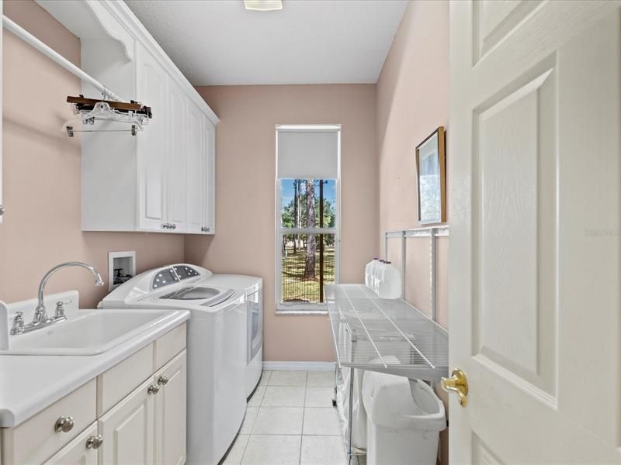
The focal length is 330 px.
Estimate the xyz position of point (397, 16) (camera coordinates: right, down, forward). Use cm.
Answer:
(59, -147, 224)

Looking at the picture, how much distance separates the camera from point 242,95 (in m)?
3.21

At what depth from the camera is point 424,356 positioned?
117 centimetres

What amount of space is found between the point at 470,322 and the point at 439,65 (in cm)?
125

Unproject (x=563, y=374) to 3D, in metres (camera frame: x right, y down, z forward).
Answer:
(0.41, 0.23, 0.53)

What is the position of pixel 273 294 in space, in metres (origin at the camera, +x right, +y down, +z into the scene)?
(-0.36, 0.60, 3.22)

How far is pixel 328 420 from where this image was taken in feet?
7.63

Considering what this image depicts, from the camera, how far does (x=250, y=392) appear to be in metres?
2.61

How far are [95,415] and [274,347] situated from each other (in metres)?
2.22

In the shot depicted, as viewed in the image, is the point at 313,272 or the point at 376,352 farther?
the point at 313,272

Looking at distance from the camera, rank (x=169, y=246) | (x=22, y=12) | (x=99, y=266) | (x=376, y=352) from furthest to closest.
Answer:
(x=169, y=246) → (x=99, y=266) → (x=22, y=12) → (x=376, y=352)

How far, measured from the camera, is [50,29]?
5.44ft

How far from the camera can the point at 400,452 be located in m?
1.39

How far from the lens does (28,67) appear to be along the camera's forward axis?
59.4 inches

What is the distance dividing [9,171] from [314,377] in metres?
2.63

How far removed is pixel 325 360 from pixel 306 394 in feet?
1.73

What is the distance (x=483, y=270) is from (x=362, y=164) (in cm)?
258

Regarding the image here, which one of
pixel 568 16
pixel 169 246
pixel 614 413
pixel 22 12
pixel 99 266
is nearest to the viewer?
pixel 614 413

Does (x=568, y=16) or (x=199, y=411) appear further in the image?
(x=199, y=411)

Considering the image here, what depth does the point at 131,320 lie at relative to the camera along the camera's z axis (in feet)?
5.65

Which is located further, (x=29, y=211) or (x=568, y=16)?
(x=29, y=211)

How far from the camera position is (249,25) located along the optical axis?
2.31 meters

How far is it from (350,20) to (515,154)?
208 centimetres
